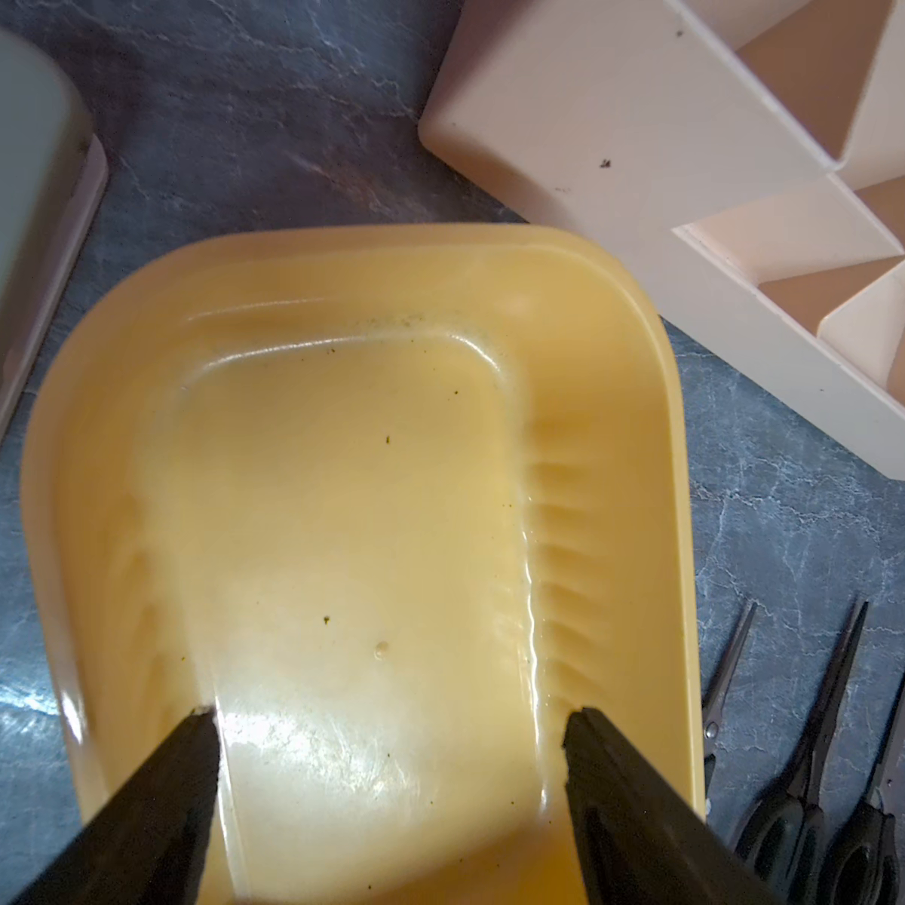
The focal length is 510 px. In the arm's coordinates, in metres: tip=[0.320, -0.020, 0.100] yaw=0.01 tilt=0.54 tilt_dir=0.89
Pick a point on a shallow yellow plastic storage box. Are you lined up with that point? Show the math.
Shallow yellow plastic storage box: at (354, 485)
Going straight down, the gripper lands at: (300, 588)
Offset right in the picture: about 0.019 m
Offset up in the picture: about 0.034 m
Picture right, in the arm's axes = (cos(yaw), sin(yaw)) = (cos(0.01), sin(0.01)) = (1.000, 0.010)
Picture up, in the arm's axes = (-sin(yaw), cos(yaw)) = (-0.010, 1.000)
Move = offset right * picture right + offset up * picture up = 0.019 * (1.000, 0.010) + 0.034 * (-0.010, 1.000) = (0.019, 0.034) m
Goal = tip + move = (0.320, -0.020) + (0.019, 0.034) = (0.339, 0.014) m
Length of the move = sqrt(0.019^2 + 0.034^2) = 0.039 m
Lined up (within 0.02 m)? 0.039 >= 0.02, so no
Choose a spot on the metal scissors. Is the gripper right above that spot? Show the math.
Metal scissors: at (862, 865)
Going straight down, the gripper lands at: (300, 588)
Offset right in the picture: about 0.330 m
Offset up in the picture: about -0.194 m
Picture right, in the arm's axes = (cos(yaw), sin(yaw)) = (cos(0.01), sin(0.01)) = (1.000, 0.010)
Picture up, in the arm's axes = (-sin(yaw), cos(yaw)) = (-0.010, 1.000)
Move = offset right * picture right + offset up * picture up = 0.330 * (1.000, 0.010) + (-0.194) * (-0.010, 1.000) = (0.332, -0.191) m
Goal = tip + move = (0.320, -0.020) + (0.332, -0.191) = (0.652, -0.211) m
Length of the move = sqrt(0.332^2 + (-0.191)^2) = 0.383 m
Lined up (within 0.02 m)? 0.383 >= 0.02, so no
